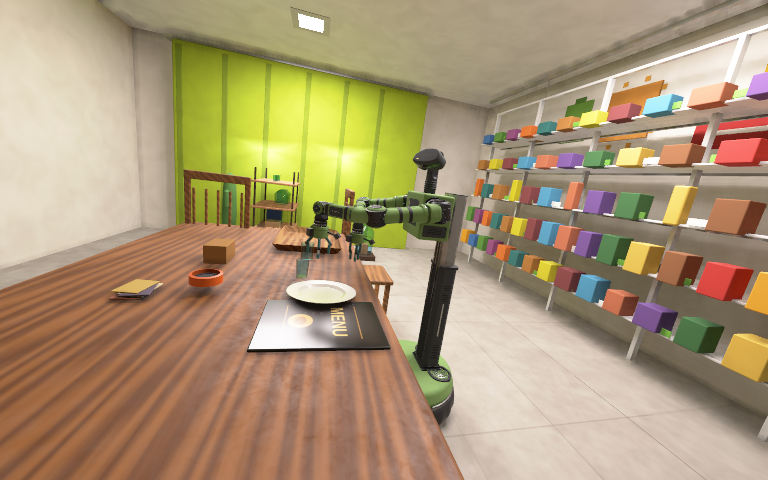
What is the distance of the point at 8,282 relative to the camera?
2392mm

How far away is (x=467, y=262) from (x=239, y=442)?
5078 millimetres

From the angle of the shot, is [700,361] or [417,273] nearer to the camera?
[700,361]

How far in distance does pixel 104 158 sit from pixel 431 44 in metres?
4.586

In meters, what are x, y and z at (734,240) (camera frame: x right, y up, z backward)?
(2.777, -0.004, -2.179)

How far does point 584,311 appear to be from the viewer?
3.313 metres

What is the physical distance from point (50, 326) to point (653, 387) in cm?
344.0

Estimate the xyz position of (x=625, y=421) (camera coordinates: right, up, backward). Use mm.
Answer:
(1543, -1160, -1757)

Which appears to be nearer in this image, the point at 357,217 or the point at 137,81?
the point at 357,217

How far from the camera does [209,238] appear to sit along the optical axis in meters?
1.730

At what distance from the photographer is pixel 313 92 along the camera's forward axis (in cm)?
457.4

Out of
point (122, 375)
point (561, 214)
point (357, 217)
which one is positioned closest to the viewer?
point (122, 375)

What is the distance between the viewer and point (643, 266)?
87.63 inches

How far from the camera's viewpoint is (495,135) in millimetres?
4286

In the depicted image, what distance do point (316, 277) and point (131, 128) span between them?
4.952 metres

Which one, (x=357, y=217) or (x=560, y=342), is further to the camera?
(x=560, y=342)

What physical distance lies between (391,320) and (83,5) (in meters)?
5.081

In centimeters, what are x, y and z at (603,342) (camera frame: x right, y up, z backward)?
(221.8, -103.6, -278.0)

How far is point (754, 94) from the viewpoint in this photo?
1.734m

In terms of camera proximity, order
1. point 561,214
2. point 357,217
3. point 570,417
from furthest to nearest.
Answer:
point 561,214 → point 570,417 → point 357,217

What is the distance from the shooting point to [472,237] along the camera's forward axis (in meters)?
4.662

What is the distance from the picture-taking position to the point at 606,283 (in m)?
2.614

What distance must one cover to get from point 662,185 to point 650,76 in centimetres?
116.8
